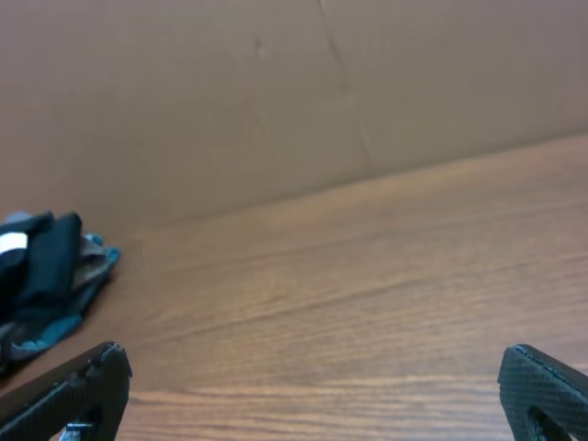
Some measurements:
Measured from the camera, the closer of point 4,199 and point 567,141 is point 567,141.
A straight line from point 240,69 to point 384,263 would be 36 cm long.
Looking at point 444,190 and point 581,377, what sits nearer the lens is point 581,377.
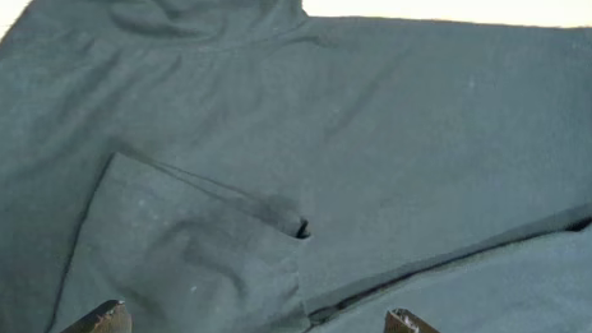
Measured from the camera, the closer of point 576,181 and point 466,260 is point 466,260.
A straight line from point 262,161 to point 475,249 would be 21 cm long.
Looking at point 262,161 and point 475,249, what sits nearer the lens is point 262,161.
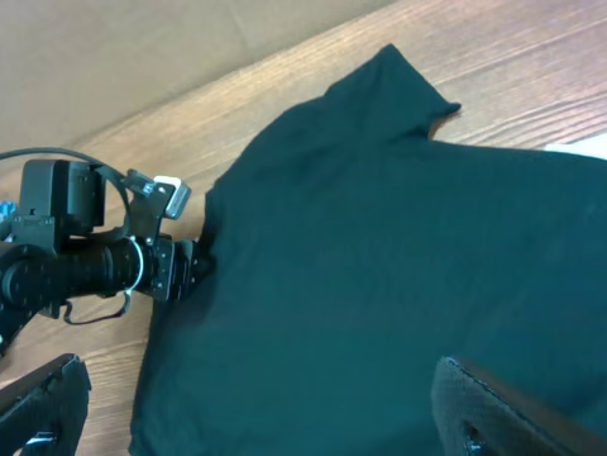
Measured from the camera, the closer of point 244,355 and point 273,169 is point 244,355.
A straight line from point 244,355 to point 500,319 would be 28 cm long.
Looking at point 423,155 and point 500,319, what sits nearer the lens is point 500,319.
